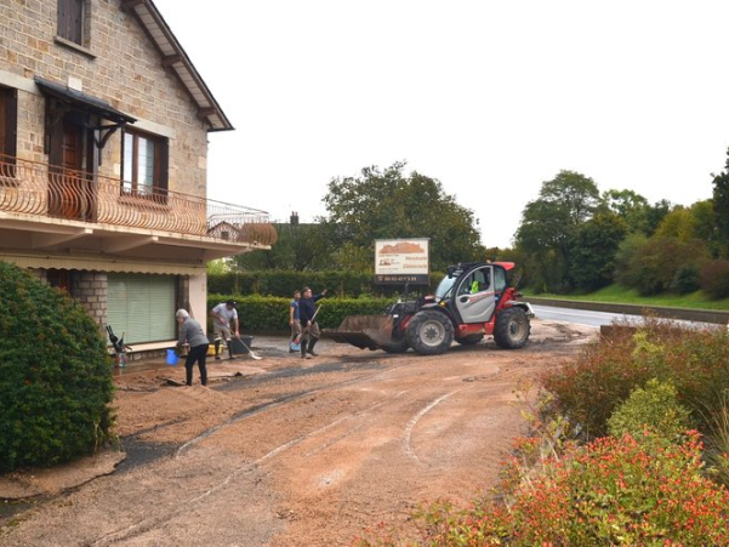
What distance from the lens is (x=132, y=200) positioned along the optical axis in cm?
1549

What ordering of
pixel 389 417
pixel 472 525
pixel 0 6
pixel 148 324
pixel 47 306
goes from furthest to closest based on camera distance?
1. pixel 148 324
2. pixel 0 6
3. pixel 389 417
4. pixel 47 306
5. pixel 472 525

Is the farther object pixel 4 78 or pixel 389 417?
pixel 4 78

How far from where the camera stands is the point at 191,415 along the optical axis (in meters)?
10.1

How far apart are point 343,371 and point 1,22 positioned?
950 centimetres

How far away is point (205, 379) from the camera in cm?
1264

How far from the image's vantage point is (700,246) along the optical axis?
46.0 meters

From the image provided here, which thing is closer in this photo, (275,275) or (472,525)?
(472,525)

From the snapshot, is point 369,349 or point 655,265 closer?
point 369,349

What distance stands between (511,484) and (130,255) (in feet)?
40.3

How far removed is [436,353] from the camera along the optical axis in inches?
717

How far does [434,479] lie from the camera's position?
633cm

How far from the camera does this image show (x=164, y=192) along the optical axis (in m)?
16.9

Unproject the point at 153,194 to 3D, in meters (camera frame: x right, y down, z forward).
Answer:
(-4.79, -1.79, 15.68)

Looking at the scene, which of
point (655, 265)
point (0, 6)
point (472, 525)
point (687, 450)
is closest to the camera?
point (472, 525)

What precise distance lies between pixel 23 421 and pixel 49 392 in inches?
14.7

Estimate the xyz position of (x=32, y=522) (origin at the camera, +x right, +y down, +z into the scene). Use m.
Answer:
(-2.85, 2.13, 5.88)

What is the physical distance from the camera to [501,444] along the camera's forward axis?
292 inches

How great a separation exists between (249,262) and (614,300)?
28561mm

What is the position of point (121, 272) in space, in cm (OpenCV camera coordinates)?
(-550, -3, 1562)

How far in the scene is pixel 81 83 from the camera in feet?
47.6

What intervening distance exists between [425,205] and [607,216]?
1195 inches

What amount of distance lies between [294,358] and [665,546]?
15.2 meters
